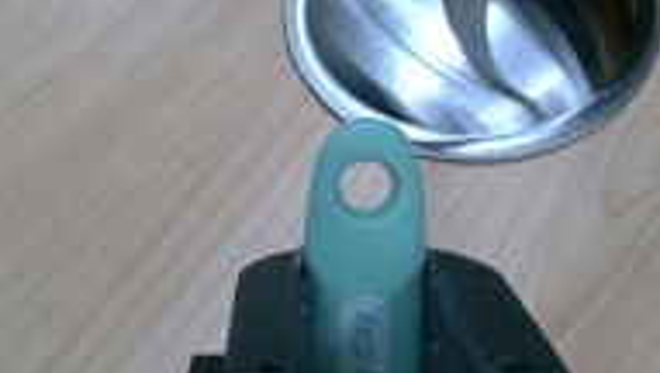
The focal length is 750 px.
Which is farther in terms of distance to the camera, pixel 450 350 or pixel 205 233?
pixel 205 233

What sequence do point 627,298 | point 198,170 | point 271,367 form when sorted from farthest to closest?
point 198,170 > point 627,298 > point 271,367

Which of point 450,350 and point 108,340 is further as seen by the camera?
point 108,340

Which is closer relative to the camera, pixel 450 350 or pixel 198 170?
pixel 450 350

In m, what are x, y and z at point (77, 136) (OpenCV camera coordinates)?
(-0.101, -0.020, 0.299)

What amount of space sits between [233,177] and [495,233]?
99 mm

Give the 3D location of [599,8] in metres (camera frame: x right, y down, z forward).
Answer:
(0.105, -0.069, 0.309)

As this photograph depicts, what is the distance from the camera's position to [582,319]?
0.252m

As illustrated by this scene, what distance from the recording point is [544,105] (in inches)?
11.41

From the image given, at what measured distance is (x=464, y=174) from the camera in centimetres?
28.1

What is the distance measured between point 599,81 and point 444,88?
0.058m

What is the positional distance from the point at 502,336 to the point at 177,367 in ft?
0.613

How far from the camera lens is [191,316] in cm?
25.9

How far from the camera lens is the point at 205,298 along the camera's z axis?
0.262m

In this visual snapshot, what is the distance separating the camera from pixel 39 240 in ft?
0.910

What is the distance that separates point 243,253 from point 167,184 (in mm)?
43

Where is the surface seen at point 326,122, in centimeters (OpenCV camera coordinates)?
(-0.2, -2.4, 29.5)

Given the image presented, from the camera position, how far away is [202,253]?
0.888 feet

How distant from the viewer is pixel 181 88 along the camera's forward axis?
1.008 ft

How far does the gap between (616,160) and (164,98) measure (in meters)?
0.174

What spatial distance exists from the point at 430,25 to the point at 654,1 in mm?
86

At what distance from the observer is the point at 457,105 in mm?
291

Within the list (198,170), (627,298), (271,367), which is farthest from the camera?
(198,170)
